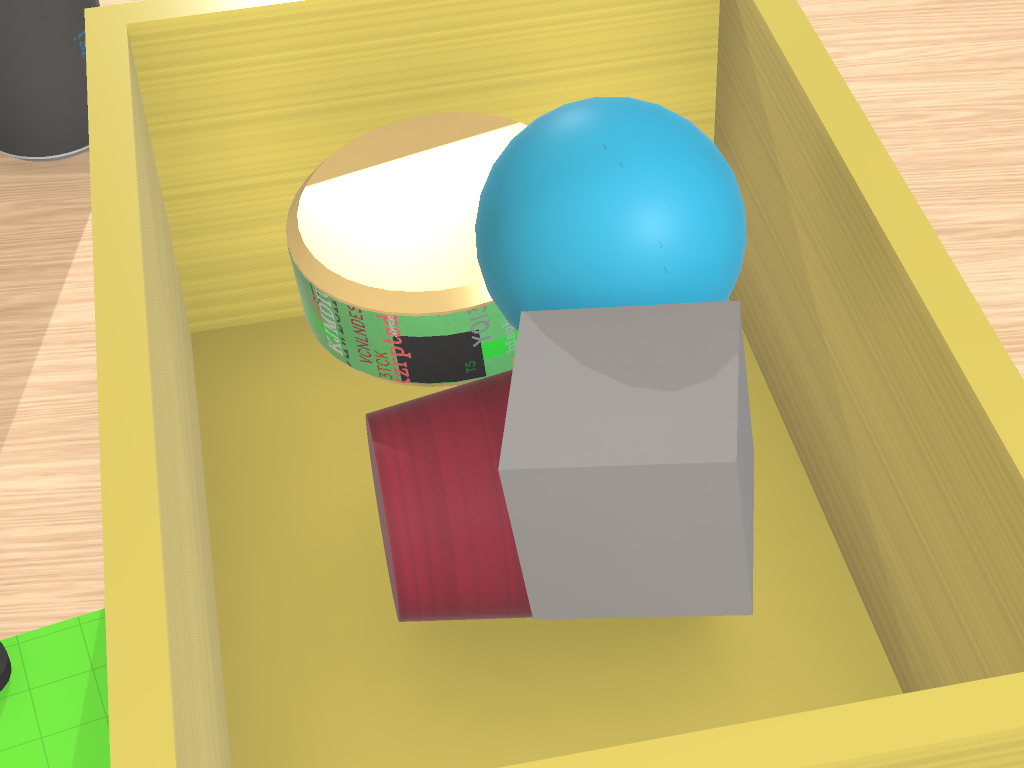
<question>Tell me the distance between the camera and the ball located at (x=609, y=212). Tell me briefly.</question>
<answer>Maybe 16.5 in.</answer>
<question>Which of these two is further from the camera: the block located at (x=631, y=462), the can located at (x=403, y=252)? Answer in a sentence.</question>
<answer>That would be the can.</answer>
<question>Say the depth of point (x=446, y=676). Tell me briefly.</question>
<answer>Approximately 19.5 in.</answer>
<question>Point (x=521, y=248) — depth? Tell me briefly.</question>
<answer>Around 16.9 in.</answer>
